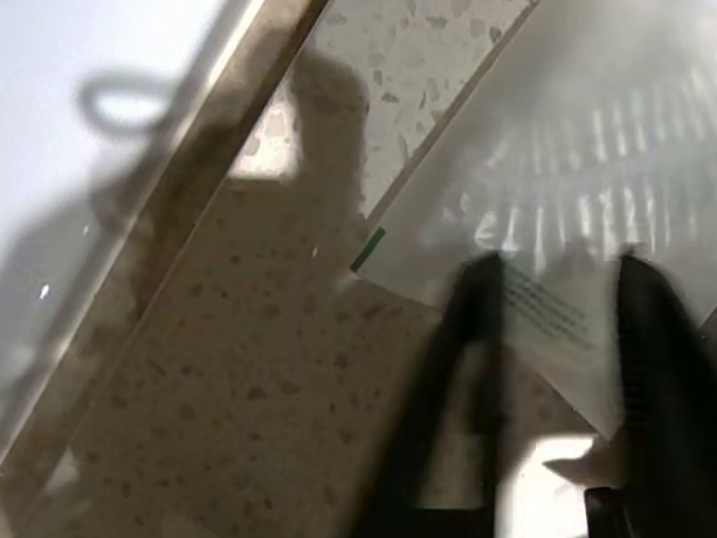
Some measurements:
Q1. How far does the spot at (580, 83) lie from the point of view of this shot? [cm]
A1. roughly 15.2 centimetres

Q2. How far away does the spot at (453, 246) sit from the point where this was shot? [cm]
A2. roughly 16.3 centimetres

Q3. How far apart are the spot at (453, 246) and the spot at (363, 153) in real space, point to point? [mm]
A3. roughly 27 millimetres

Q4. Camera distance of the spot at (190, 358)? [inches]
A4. roughly 7.2 inches

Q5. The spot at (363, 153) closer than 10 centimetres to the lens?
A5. no

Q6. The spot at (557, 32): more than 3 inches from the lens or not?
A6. yes

